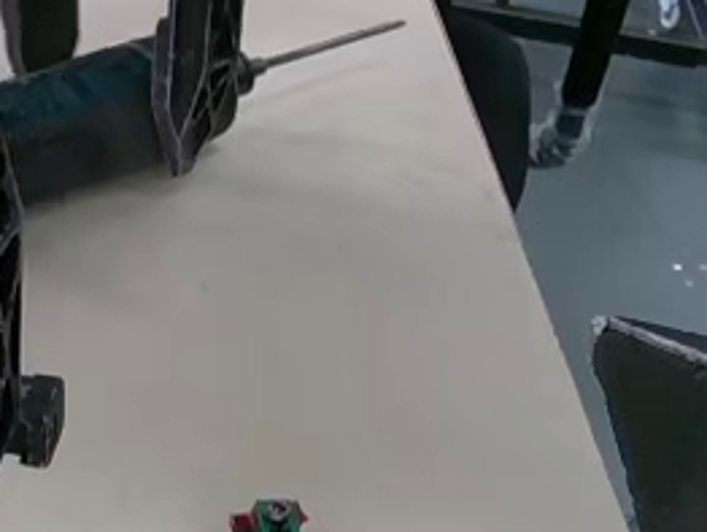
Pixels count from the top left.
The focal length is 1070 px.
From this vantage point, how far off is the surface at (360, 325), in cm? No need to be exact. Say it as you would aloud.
Twenty-nine centimetres
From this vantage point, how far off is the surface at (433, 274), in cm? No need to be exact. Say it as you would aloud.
Thirty-two centimetres
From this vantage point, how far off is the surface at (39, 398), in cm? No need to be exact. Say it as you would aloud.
Sixteen centimetres
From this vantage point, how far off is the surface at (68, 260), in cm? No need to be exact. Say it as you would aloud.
Twenty-nine centimetres
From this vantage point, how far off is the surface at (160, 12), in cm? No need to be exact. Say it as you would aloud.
Forty-three centimetres
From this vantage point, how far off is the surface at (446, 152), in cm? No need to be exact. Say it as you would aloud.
Thirty-eight centimetres
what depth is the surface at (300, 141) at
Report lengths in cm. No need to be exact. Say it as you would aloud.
Thirty-seven centimetres
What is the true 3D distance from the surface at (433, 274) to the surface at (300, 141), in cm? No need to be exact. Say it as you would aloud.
Eight centimetres
